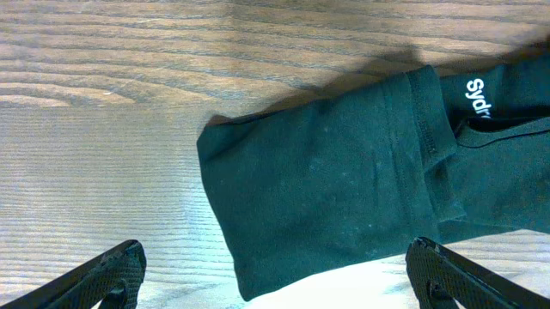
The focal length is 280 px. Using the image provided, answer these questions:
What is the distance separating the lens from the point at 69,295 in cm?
6.3

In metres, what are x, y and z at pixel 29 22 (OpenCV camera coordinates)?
(-0.217, -0.116, 0.243)

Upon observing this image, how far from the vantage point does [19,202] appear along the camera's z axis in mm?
268

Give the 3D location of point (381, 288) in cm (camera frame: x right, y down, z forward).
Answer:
(10.7, 13.7, 28.4)

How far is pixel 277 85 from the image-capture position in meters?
0.252

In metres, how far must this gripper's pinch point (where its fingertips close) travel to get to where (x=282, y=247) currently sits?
0.142

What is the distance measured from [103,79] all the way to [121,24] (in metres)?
0.051

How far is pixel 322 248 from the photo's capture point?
0.232 m

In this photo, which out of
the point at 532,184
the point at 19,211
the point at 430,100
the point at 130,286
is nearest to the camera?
the point at 130,286

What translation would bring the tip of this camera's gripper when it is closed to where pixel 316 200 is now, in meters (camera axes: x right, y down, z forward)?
(0.032, 0.003, 0.128)

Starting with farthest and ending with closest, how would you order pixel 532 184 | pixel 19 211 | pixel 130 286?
pixel 19 211
pixel 532 184
pixel 130 286

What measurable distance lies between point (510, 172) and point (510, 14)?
0.455 ft

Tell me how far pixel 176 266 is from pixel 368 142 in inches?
8.64

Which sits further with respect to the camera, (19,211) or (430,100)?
(19,211)

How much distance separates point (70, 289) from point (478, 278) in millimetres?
97

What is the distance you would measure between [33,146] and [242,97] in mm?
203

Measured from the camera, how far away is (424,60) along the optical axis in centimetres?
24.8

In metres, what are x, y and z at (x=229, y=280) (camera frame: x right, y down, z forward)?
(-0.049, 0.127, 0.281)

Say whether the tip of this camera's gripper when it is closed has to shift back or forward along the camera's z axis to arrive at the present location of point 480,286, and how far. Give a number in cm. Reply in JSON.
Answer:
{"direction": "back", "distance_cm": 3.0}

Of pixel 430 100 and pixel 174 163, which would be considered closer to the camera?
pixel 430 100

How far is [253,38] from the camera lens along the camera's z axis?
245mm

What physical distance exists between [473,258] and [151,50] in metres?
0.369

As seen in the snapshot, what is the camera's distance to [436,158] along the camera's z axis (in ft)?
0.706

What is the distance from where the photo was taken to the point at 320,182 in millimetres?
221

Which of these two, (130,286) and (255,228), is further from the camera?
(255,228)

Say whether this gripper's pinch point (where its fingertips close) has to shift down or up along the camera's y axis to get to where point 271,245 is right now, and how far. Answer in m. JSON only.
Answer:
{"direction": "down", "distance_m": 0.041}

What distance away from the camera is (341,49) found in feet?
0.810
